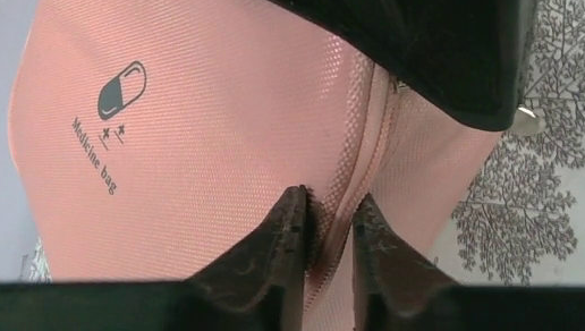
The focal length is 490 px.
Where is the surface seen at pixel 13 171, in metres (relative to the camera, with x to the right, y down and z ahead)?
(-0.289, 0.005, 0.533)

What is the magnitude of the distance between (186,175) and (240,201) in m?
0.030

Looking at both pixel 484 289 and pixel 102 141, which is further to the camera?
pixel 102 141

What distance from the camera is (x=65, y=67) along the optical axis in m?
0.250

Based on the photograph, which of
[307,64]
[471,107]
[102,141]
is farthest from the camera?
[102,141]

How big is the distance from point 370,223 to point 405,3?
48mm

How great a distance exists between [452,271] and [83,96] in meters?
0.183

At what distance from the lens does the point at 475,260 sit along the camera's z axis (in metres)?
0.192

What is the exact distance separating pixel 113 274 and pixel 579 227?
179mm

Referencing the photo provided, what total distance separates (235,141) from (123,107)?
0.075m

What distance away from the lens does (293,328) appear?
8.8cm

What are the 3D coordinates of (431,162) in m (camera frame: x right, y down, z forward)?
(0.046, -0.001, 0.158)

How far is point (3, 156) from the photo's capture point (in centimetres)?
51.7

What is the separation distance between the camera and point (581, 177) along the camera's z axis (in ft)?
0.531

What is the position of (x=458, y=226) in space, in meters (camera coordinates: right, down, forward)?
(0.069, 0.025, 0.197)

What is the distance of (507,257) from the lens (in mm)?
182

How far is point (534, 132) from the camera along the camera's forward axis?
173 millimetres

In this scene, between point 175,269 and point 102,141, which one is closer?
point 175,269

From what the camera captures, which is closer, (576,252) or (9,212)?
(576,252)

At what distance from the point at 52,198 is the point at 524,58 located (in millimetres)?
235

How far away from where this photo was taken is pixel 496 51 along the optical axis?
0.089 m

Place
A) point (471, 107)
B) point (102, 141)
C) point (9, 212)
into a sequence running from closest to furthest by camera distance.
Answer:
point (471, 107), point (102, 141), point (9, 212)

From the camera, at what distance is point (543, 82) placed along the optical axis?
6.72 inches
